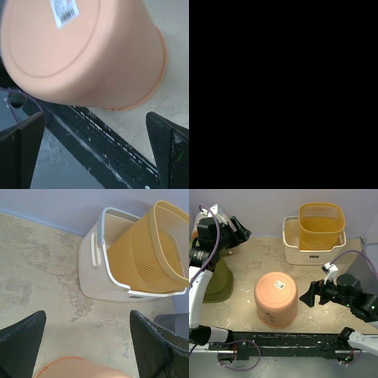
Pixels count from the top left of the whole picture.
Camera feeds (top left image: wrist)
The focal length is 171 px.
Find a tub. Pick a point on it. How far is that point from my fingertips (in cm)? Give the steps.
Where the fingertips would meet: at (95, 115), depth ≈ 15.0 cm
Tub: at (84, 51), depth ≈ 18.0 cm
Ahead = object depth − fingertip depth = 18.0 − 15.0 = 3.0 cm
Right of the fingertips ≈ -1.2 cm
Down from the fingertips ≈ -6.4 cm
Distance = √(ahead² + right² + down²) = √(3.0² + (-1.2)² + (-6.4)²) = 7.2 cm
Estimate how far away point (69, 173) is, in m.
0.465
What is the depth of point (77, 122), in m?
0.468
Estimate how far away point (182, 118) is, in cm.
35.2
